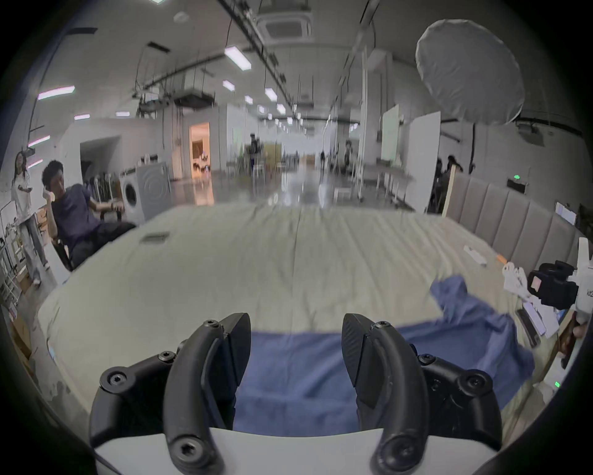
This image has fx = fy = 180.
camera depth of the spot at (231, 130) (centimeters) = 589
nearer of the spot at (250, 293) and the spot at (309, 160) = spot at (250, 293)
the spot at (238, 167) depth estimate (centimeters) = 594
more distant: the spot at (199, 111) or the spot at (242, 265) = spot at (199, 111)
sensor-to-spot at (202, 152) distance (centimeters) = 606
